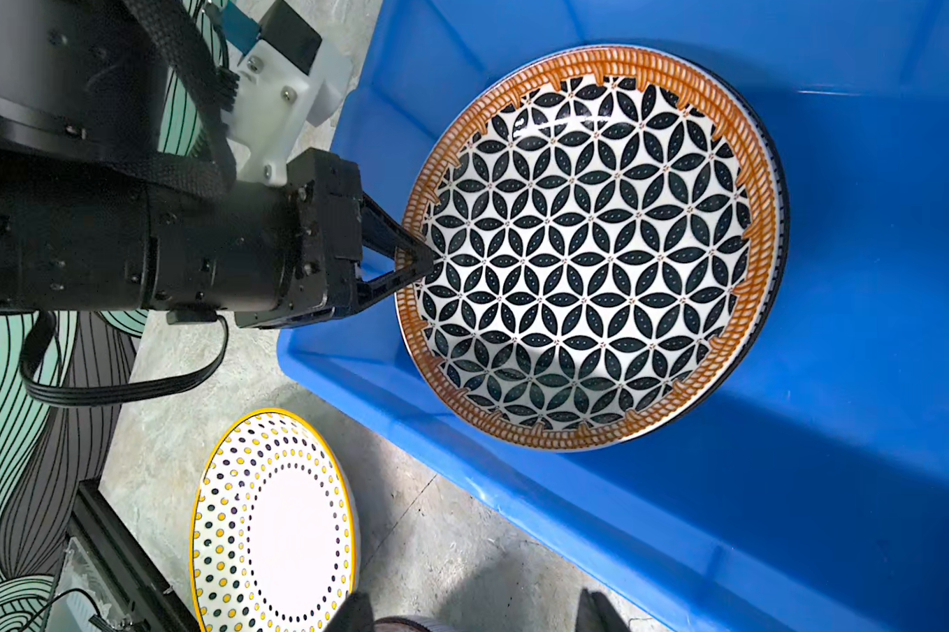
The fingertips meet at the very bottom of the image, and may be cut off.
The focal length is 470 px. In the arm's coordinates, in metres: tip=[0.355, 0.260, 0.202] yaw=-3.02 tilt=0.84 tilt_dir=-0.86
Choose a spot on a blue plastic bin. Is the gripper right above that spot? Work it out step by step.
Blue plastic bin: pixel (868, 525)
Going straight down, the gripper lands at: (465, 618)
Offset right in the picture: about 0.092 m
Offset up in the picture: about -0.001 m
Picture right, in the arm's axes = (cos(yaw), sin(yaw)) = (cos(-3.02), sin(-3.02)) = (-0.993, -0.121)
Picture up, in the arm's axes = (-sin(yaw), cos(yaw)) = (0.121, -0.993)
Move = offset right * picture right + offset up * picture up = 0.092 * (-0.993, -0.121) + (-0.001) * (0.121, -0.993) = (-0.091, -0.010) m
New position = tip + move = (0.355, 0.260) + (-0.091, -0.010) = (0.264, 0.250) m
Length of the move = sqrt((-0.091)^2 + (-0.010)^2) = 0.092 m
Lined up (within 0.02 m)? 0.092 >= 0.02, so no
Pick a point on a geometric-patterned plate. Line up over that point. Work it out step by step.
Geometric-patterned plate: pixel (599, 208)
Going straight down, the gripper lands at: (465, 618)
Offset right in the picture: about -0.012 m (measured in the arm's xy plane; from this camera angle, the point appears right of the landing spot)
Offset up in the picture: about 0.158 m
Picture right, in the arm's axes = (cos(yaw), sin(yaw)) = (cos(-3.02), sin(-3.02)) = (-0.993, -0.121)
Picture up, in the arm's axes = (-sin(yaw), cos(yaw)) = (0.121, -0.993)
Move = offset right * picture right + offset up * picture up = -0.012 * (-0.993, -0.121) + 0.158 * (0.121, -0.993) = (0.031, -0.155) m
New position = tip + move = (0.355, 0.260) + (0.031, -0.155) = (0.386, 0.105) m
Length of the move = sqrt(0.031^2 + (-0.155)^2) = 0.158 m
Lined up to begin with (within 0.02 m)? 0.158 >= 0.02, so no
